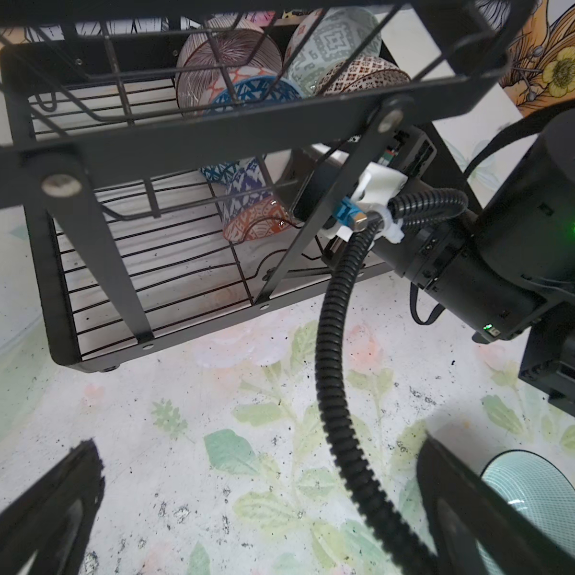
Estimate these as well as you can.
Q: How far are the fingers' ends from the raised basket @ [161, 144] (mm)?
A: 87mm
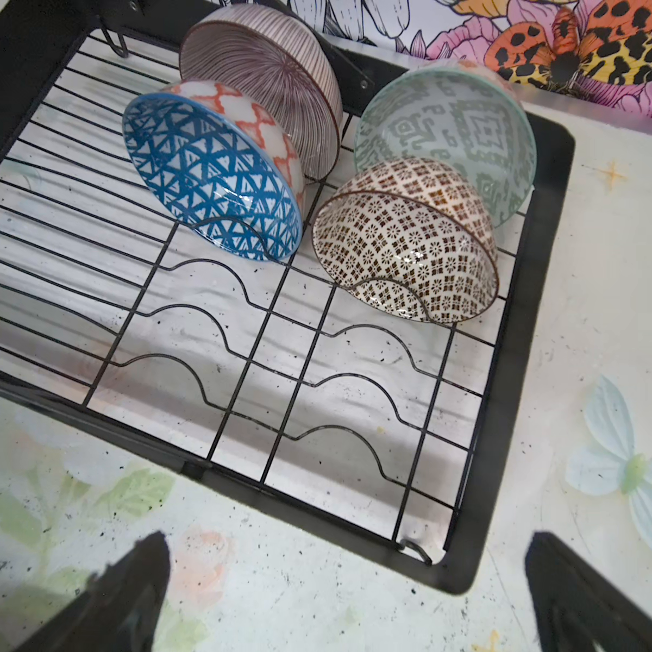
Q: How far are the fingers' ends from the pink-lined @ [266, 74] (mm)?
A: 303mm
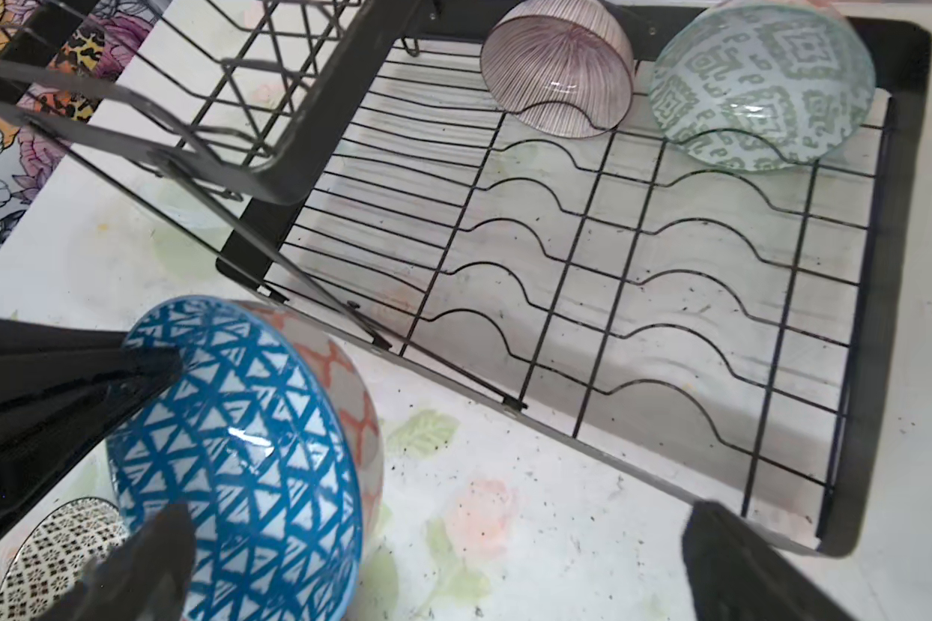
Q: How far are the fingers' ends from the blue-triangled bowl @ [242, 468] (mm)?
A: 152mm
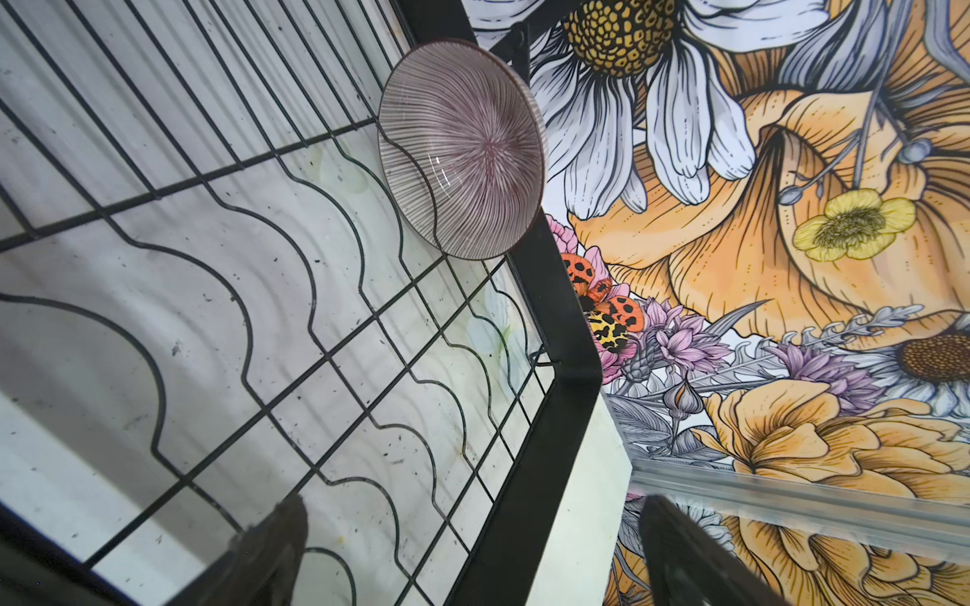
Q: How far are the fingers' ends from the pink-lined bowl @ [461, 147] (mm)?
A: 214mm
